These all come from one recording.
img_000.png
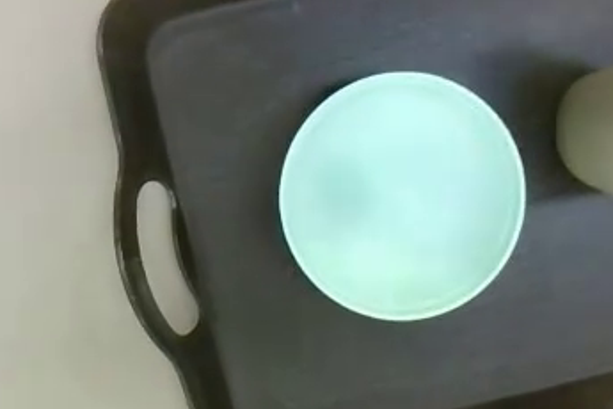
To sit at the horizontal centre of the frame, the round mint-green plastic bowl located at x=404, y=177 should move left.
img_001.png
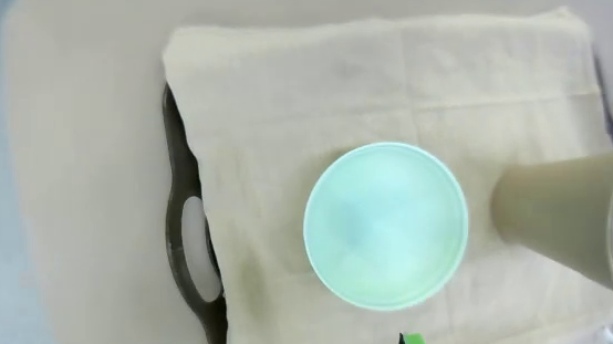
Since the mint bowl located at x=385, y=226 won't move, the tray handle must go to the right in the image to meet it.
